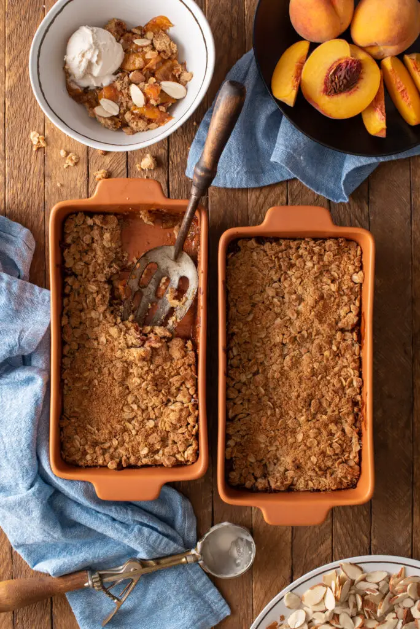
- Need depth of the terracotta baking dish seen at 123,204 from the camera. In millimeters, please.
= 777
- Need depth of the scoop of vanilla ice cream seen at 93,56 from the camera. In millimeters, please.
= 775
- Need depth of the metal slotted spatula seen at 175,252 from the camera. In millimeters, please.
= 790
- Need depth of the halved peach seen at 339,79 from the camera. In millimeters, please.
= 739
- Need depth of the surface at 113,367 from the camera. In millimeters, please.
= 790
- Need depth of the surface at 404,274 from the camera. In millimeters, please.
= 838
